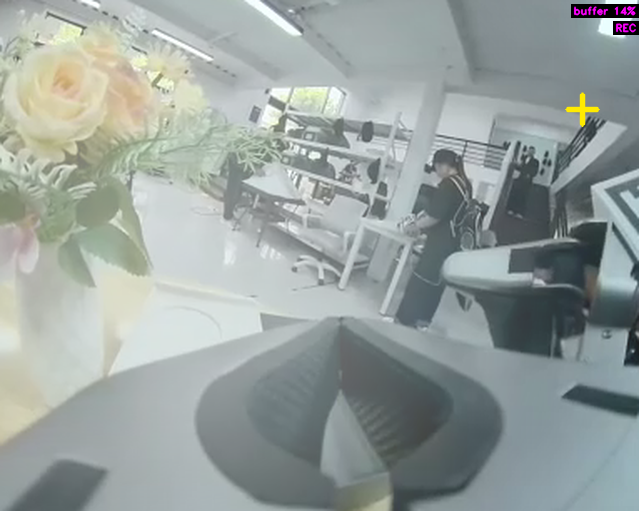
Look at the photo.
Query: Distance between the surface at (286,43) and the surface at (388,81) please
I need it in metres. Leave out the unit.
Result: 1.71
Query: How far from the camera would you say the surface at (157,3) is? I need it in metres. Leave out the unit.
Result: 2.22
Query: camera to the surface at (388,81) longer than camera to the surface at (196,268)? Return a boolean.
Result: true
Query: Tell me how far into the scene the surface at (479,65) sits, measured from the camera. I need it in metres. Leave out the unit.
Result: 2.06
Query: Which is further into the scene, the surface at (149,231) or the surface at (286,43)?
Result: surface at (286,43)
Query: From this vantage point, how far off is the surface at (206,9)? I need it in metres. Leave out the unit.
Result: 2.33
